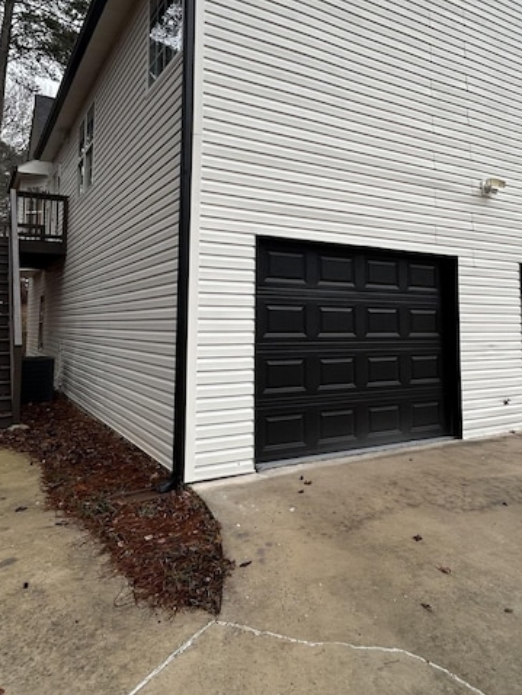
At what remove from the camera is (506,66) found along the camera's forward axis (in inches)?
241

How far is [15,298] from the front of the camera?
743cm

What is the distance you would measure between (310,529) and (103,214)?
5621mm

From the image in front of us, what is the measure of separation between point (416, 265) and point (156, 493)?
11.9 ft

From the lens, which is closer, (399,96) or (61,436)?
(399,96)

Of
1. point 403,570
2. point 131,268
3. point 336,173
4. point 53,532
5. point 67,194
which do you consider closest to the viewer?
point 403,570

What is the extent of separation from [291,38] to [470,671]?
195 inches

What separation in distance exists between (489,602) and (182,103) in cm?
420

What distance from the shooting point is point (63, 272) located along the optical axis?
10454mm

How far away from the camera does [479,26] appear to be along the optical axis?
585 centimetres

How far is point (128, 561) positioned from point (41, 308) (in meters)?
11.6

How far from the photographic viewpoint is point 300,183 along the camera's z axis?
4.65m

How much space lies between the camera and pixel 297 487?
4.30 metres

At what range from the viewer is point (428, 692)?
6.91 ft

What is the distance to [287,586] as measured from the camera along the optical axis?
9.33ft

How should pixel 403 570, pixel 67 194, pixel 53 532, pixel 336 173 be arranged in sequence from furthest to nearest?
pixel 67 194
pixel 336 173
pixel 53 532
pixel 403 570

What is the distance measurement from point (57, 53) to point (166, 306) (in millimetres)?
13718

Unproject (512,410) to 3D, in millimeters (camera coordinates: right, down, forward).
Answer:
(3134, 727, 6326)

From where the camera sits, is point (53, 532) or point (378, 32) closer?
point (53, 532)

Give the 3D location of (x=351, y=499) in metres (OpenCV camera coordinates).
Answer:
(0.70, 1.12, 4.06)

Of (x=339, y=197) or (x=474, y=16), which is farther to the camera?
(x=474, y=16)

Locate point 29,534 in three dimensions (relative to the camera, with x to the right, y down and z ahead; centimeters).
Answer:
(-153, 119, 361)

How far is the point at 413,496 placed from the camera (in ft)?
13.6
